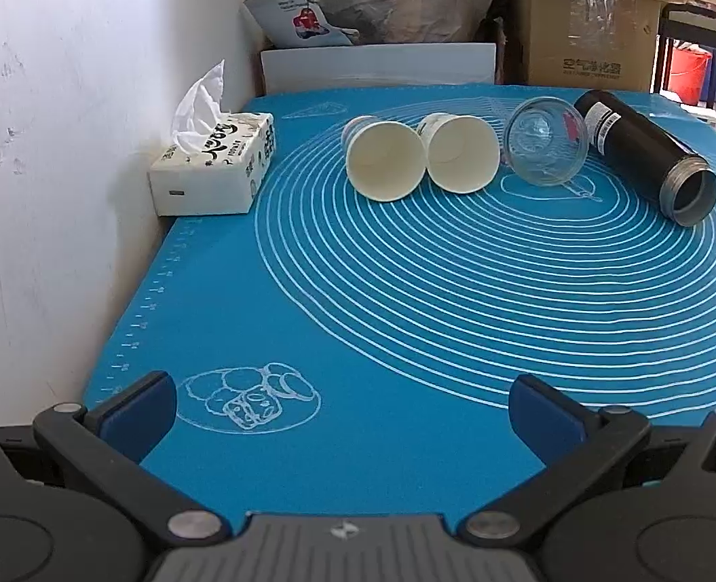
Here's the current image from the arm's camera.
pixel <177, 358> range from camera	29.5 centimetres
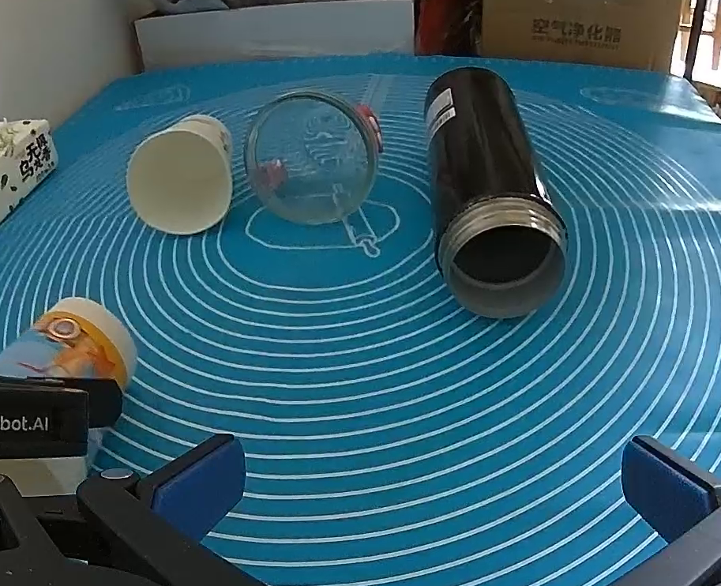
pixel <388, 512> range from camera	21.3 centimetres
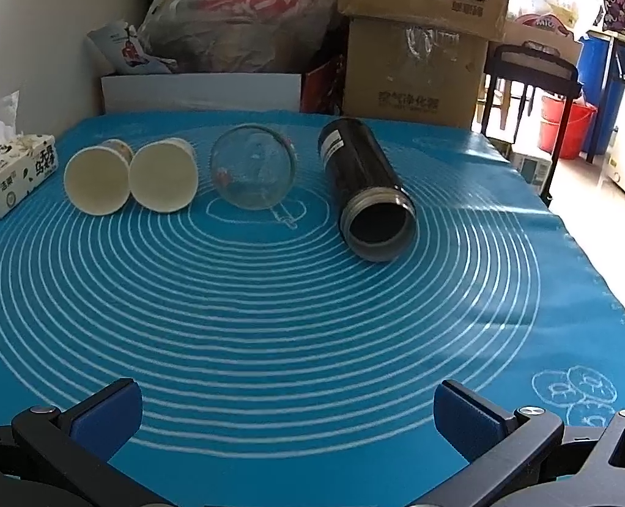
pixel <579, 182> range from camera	192.1 centimetres
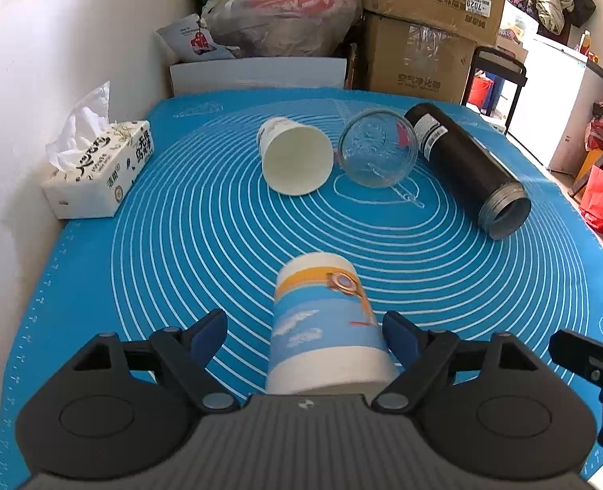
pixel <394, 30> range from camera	49.1 centimetres
